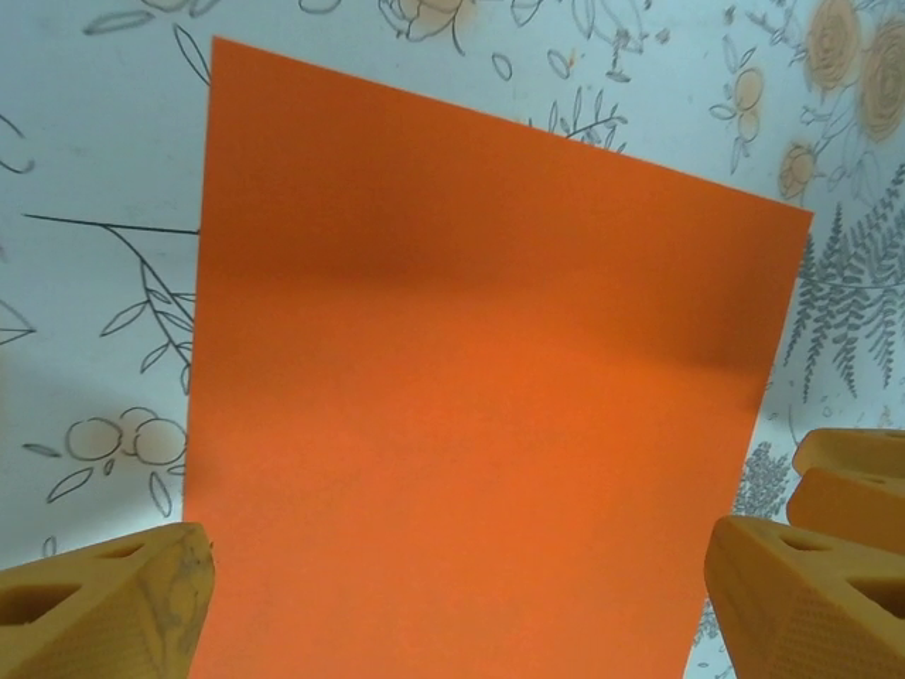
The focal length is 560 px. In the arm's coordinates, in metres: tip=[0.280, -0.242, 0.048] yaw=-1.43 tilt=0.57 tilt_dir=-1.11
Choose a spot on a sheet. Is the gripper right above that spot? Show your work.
Sheet: at (481, 410)
Going straight down, the gripper lands at: (367, 456)
Gap right in the image ≈ 0.031 m
Gap up in the image ≈ 0.004 m
Image right, in the arm's axes = (cos(yaw), sin(yaw)) = (cos(-1.43), sin(-1.43)) = (0.140, -0.990)
Image up, in the arm's axes = (-sin(yaw), cos(yaw)) = (0.990, 0.140)
Move = gap right × image right + gap up × image up = 0.031 × (0.140, -0.990) + 0.004 × (0.990, 0.140) = (0.008, -0.030) m
New position = tip + move = (0.280, -0.242) + (0.008, -0.030) = (0.288, -0.272) m
Distance to move = √(0.008² + (-0.030)²) = 0.031 m
Lined up (within 0.02 m)? 0.031 ≥ 0.02, so no
